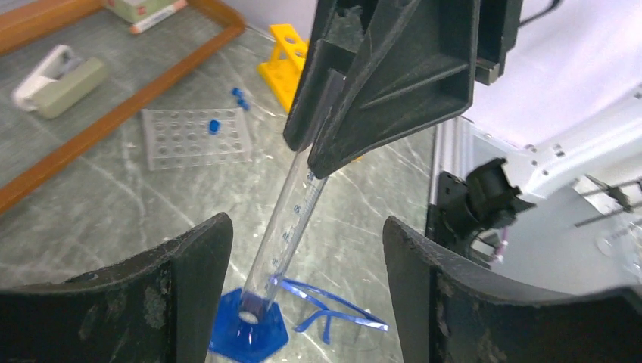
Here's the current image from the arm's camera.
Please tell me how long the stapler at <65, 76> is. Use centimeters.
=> Roughly 9.5 centimeters at its longest.
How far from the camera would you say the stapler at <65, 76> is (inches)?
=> It's 15.8 inches away.
